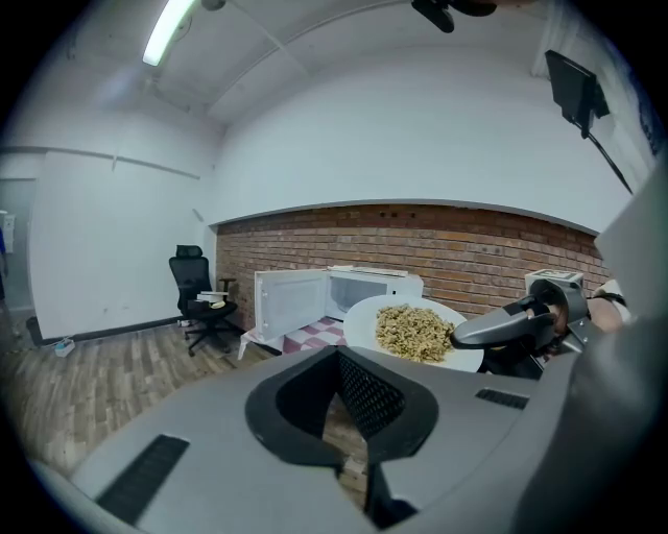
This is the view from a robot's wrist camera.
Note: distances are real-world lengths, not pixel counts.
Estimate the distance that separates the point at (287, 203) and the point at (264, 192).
approx. 36.1 centimeters
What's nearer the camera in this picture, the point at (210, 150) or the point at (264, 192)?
the point at (264, 192)
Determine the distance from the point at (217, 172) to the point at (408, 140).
approx. 260.4 centimeters
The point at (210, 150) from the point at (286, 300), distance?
approx. 294.8 centimeters
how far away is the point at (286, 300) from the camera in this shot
approx. 57.6 centimeters
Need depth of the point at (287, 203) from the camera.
approx. 119.2 centimeters
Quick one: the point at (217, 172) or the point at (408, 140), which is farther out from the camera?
the point at (217, 172)
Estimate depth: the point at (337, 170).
approx. 97.9 centimeters
